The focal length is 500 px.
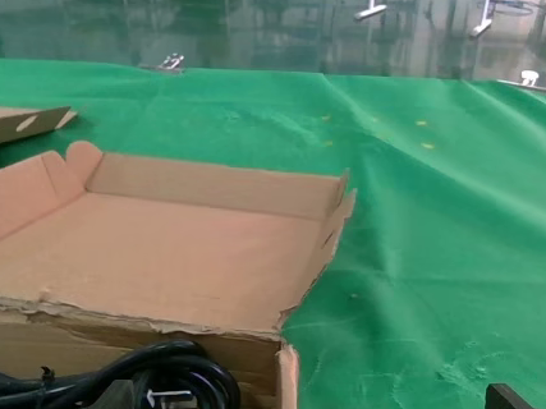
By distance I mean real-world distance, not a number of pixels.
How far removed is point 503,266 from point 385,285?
0.308 feet

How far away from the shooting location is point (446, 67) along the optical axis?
8.653ft

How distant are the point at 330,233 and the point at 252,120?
27.1 cm

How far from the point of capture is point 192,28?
11.074ft

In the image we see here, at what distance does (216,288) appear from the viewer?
33.2 cm

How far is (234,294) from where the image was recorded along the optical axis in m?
0.325

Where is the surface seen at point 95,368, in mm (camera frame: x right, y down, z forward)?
(-101, 93, 291)

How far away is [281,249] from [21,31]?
3730mm

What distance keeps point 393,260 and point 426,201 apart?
0.091 meters

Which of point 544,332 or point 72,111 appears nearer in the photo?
point 544,332

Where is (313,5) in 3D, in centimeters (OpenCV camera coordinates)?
(30.6, -148.4, 368.2)

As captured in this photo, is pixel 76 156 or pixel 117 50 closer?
pixel 76 156

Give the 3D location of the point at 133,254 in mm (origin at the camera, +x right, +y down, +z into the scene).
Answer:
(-100, 36, 365)

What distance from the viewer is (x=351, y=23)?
10.850ft

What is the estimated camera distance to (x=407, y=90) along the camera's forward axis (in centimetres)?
66.1

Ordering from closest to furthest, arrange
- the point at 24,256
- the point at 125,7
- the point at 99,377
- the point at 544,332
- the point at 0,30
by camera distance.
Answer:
1. the point at 99,377
2. the point at 544,332
3. the point at 24,256
4. the point at 0,30
5. the point at 125,7

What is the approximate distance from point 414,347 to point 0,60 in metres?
0.767

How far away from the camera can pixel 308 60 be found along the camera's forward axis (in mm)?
2817

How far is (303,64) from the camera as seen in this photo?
276.9 cm

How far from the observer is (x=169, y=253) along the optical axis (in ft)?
1.212

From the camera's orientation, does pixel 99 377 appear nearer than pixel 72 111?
Yes

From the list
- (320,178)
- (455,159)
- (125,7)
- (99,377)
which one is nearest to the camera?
(99,377)

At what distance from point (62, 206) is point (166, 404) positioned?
23.5cm
